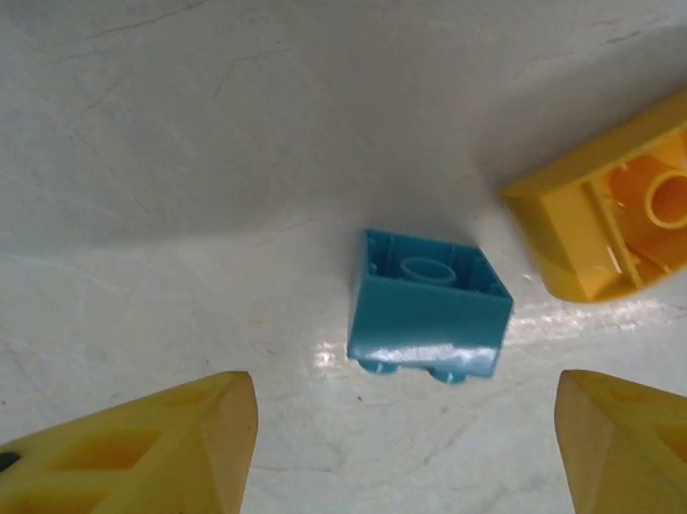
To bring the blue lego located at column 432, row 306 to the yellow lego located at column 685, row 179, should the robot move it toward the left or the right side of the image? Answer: Right.
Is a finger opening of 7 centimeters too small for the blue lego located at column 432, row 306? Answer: No.
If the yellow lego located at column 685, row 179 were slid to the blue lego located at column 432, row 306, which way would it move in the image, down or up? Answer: Down.
